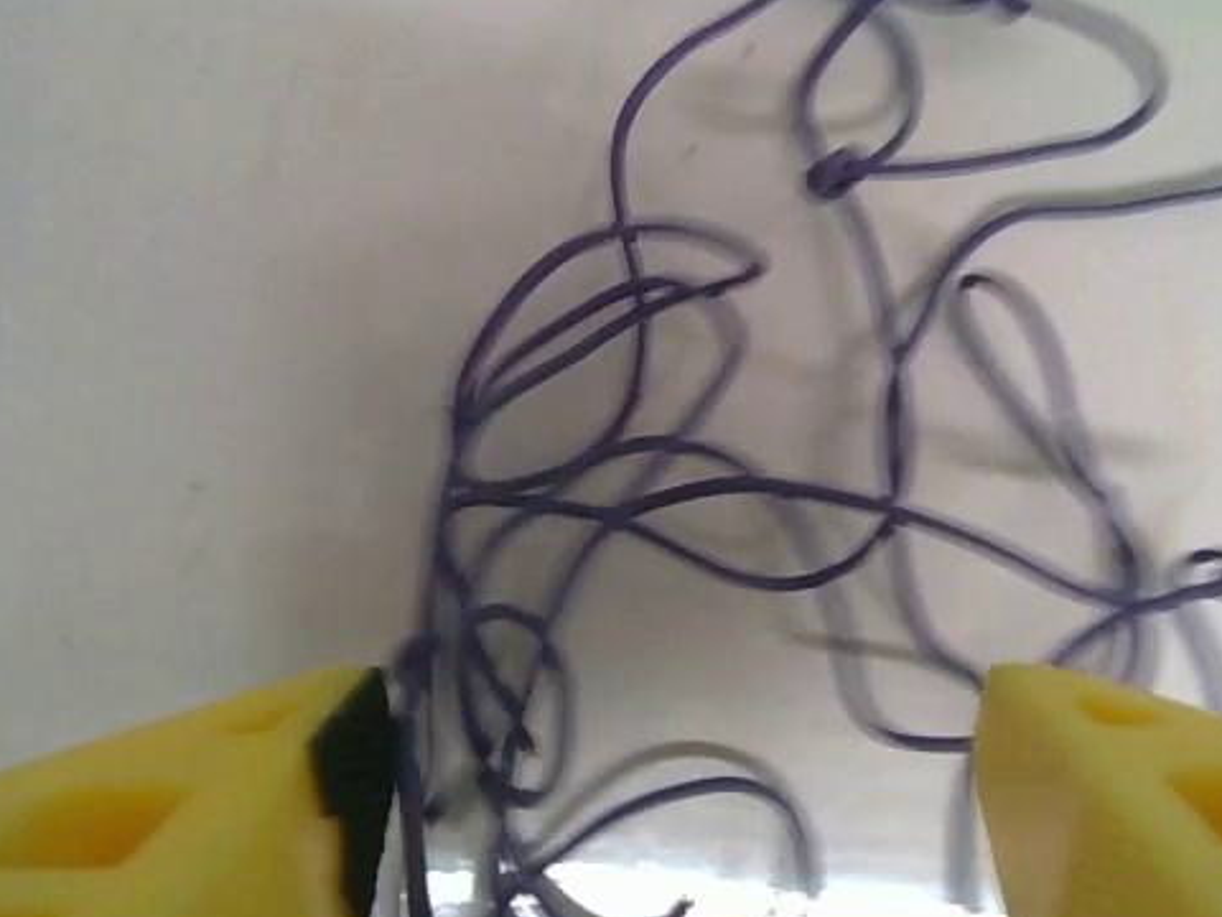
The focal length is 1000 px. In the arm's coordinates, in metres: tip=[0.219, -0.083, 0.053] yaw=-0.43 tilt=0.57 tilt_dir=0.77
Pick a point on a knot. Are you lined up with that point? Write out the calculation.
Knot: at (836, 171)
Going straight down, the gripper lands at: (615, 630)
Offset right in the image ≈ 0.031 m
Offset up in the image ≈ 0.062 m
Image right, in the arm's axes = (cos(yaw), sin(yaw)) = (cos(-0.43), sin(-0.43)) = (0.909, -0.417)
Image up, in the arm's axes = (-sin(yaw), cos(yaw)) = (0.417, 0.909)
Move = offset right × image right + offset up × image up = 0.031 × (0.909, -0.417) + 0.062 × (0.417, 0.909) = (0.054, 0.043) m
Target = tip + move = (0.219, -0.083) + (0.054, 0.043) = (0.273, -0.040) m
Distance to move = √(0.054² + 0.043²) = 0.069 m
Lined up (within 0.02 m)? 0.069 ≥ 0.02, so no
